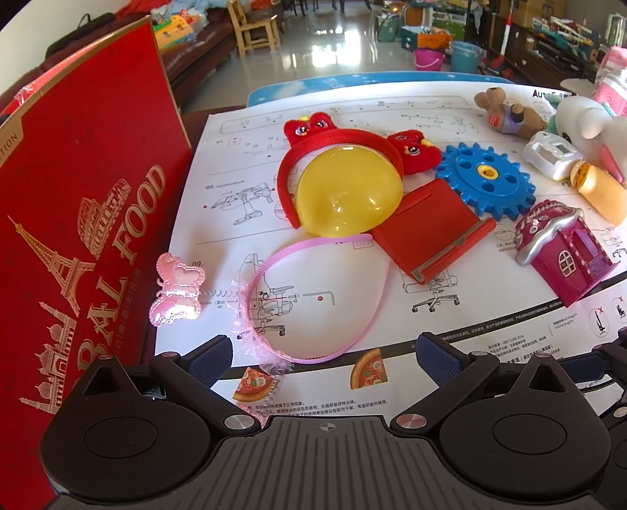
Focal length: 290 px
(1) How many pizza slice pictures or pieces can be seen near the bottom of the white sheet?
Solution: two
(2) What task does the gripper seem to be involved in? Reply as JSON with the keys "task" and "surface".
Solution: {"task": "picking up or sorting small toys and accessories", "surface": "table covered with a printed instruction sheet"}
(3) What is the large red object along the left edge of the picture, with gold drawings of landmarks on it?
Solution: a red box or bag
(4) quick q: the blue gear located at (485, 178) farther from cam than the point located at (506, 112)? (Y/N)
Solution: N
